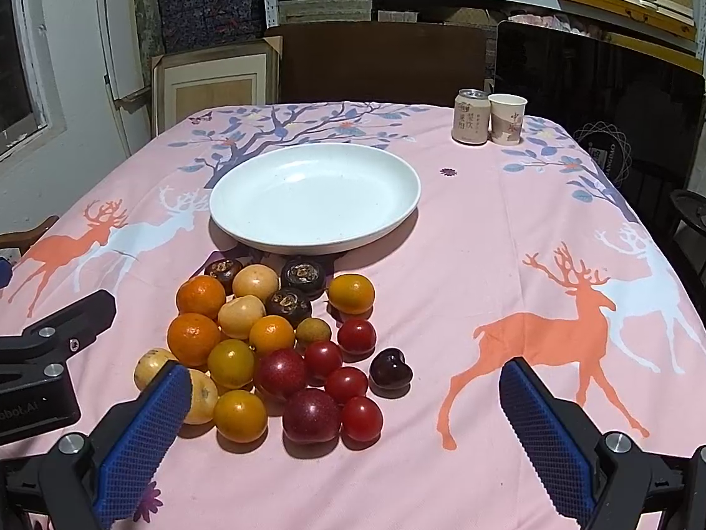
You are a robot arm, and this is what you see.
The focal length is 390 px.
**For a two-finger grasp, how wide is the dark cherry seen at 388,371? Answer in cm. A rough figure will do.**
Roughly 3 centimetres

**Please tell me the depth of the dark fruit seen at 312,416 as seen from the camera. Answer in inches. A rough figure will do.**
Roughly 9 inches

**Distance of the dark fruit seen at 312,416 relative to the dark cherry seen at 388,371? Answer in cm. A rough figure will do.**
Roughly 7 centimetres

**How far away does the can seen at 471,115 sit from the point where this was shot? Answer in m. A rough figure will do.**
Roughly 0.61 metres

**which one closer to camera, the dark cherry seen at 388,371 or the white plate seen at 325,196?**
The dark cherry

